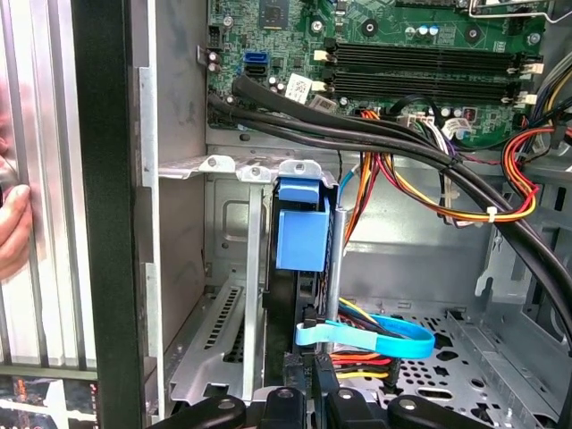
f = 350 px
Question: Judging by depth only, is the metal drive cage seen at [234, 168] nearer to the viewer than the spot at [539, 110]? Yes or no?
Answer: yes

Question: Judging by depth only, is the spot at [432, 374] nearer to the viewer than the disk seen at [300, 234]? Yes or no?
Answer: no

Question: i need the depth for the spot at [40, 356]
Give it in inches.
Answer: 14.1 in

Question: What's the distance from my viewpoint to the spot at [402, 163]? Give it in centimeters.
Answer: 29.6 cm

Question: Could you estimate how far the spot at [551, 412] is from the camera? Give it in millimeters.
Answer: 209 mm

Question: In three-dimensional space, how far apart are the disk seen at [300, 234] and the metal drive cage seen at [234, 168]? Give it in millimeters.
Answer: 39 mm

